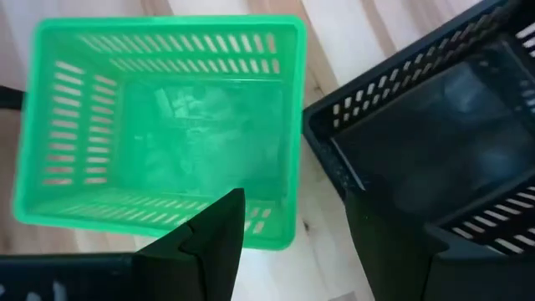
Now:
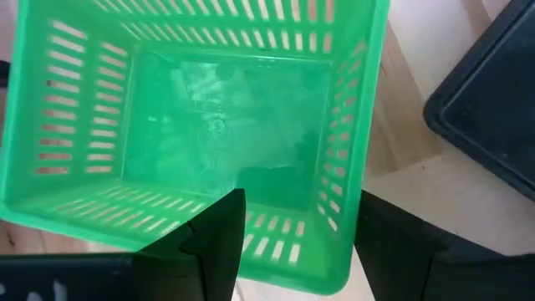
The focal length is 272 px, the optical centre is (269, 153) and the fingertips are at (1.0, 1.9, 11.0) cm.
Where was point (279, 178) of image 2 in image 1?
[249, 177]
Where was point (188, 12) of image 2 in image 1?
[165, 49]
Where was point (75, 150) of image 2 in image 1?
[76, 164]
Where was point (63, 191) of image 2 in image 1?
[67, 197]
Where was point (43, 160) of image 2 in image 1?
[50, 173]
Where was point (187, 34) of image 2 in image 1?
[166, 65]
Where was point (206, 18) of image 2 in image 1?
[179, 53]
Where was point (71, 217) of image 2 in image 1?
[77, 215]
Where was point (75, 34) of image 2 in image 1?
[74, 70]
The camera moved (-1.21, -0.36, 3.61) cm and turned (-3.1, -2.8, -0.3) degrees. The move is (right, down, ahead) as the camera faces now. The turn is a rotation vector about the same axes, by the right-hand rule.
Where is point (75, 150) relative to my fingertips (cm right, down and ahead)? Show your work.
Match in image 1: (76, 164)
Lens distortion: small
Corrected for the turn = (76, 164) rotated by (3.1, 2.8, 0.3) degrees = (95, 148)
Disparity in x = 95 - 75 = 20 px
Pixels from centre = 95 - 269 = -174 px
Depth = (focal length · move right - pixels from centre · move ahead) / disparity = (272 · (-1.21) - (-174) · 3.61) / 20 = (-329.12 - (-628.14)) / 20 = 299.02 / 20 = 15.0 cm
Right of the camera ≈ -10.9 cm
Down from the camera ≈ -0.2 cm
From the fingertips = (right, down, depth) - fingertips = (-10.9, -0.2, 15.0) - (1.0, 1.9, 11.0) = (-11.9, -2.1, 4.0) cm
Is that point where the fingertips would close? no
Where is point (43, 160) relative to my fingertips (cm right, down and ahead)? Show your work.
Match in image 1: (50, 173)
Lens distortion: small
Corrected for the turn = (50, 173) rotated by (3.1, 2.8, 0.3) degrees = (72, 157)
Disparity in x = 72 - 43 = 29 px
Pixels from centre = 72 - 269 = -197 px
Depth = (focal length · move right - pixels from centre · move ahead) / disparity = (272 · (-1.21) - (-197) · 3.61) / 29 = (-329.12 - (-711.17)) / 29 = 382.05 / 29 = 13.2 cm
Right of the camera = (x - centre x) · depth / focal length = (43 - 269) · 13.2 / 272 = -11.0 cm
Down from the camera = (y - centre y) · depth / focal length = (160 - 153) · 13.2 / 272 = 0.3 cm
From the fingertips = (right, down, depth) - fingertips = (-11.0, 0.3, 13.2) - (1.0, 1.9, 11.0) = (-12.0, -1.6, 2.2) cm
Is that point where the fingertips would close? no
